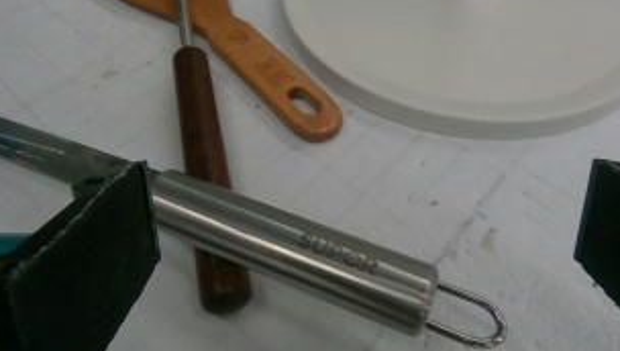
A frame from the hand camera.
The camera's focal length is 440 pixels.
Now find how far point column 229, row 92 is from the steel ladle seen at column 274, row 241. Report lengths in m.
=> 0.105
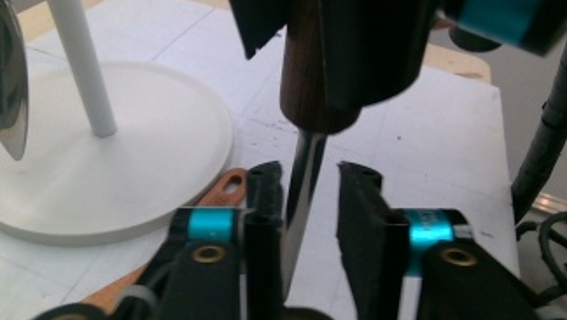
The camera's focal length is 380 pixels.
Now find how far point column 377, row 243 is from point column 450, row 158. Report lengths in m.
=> 0.309
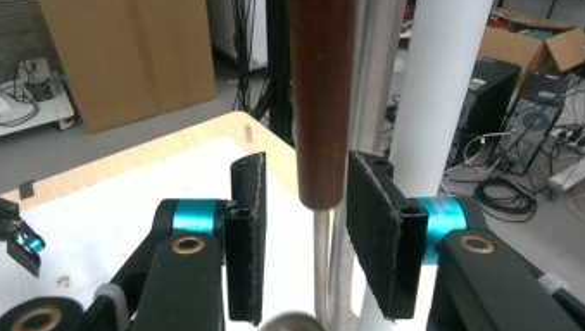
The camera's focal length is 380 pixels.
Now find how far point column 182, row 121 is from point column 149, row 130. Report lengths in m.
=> 0.177
